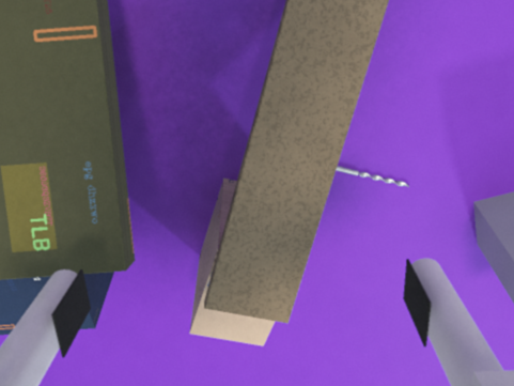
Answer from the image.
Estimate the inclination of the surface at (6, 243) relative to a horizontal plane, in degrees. 26 deg.
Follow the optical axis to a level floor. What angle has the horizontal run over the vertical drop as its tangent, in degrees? 36 deg.
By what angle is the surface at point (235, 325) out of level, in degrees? 0 deg.
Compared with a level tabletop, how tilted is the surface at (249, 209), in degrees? 19 deg.
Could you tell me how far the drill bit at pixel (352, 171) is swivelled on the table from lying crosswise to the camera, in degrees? 16 deg.
